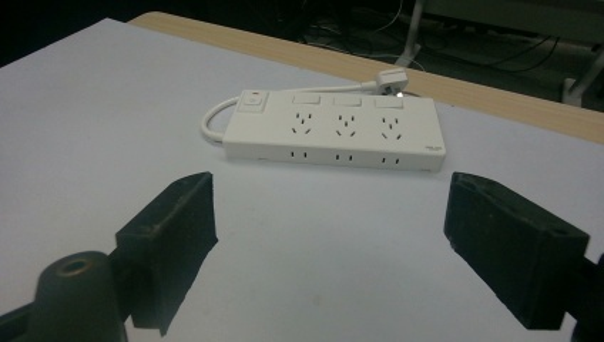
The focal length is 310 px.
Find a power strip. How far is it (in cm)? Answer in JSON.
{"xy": [345, 130], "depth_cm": 30.5}
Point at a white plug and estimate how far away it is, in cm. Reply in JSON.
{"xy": [391, 79], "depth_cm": 34.8}
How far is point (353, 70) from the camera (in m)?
0.46
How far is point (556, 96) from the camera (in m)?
1.42
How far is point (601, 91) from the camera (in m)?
1.42
